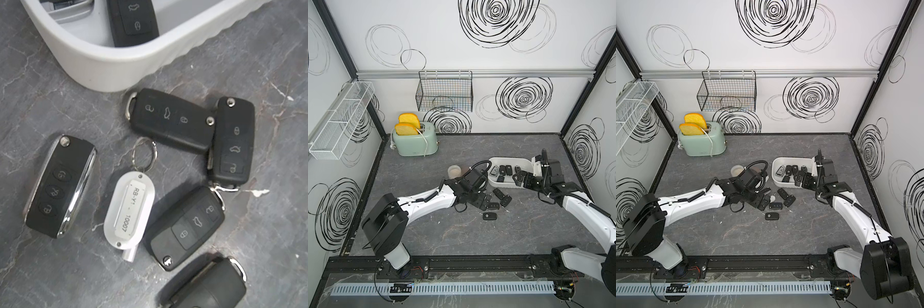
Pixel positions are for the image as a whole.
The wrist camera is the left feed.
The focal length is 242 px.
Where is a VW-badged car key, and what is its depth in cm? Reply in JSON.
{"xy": [206, 306], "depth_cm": 17.2}
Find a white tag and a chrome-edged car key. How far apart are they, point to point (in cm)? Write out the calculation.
White tag: at (129, 203), depth: about 17.5 cm
Chrome-edged car key: at (59, 187), depth: about 16.1 cm
Offset in the image plane: about 4.8 cm
Depth offset = 17.5 - 16.1 = 1.4 cm
Distance = sqrt(offset in the image plane^2 + depth offset^2) = sqrt(4.8^2 + 1.4^2) = 5.0 cm
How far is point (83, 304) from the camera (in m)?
0.177
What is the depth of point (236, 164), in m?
0.184
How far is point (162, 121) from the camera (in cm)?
17.9
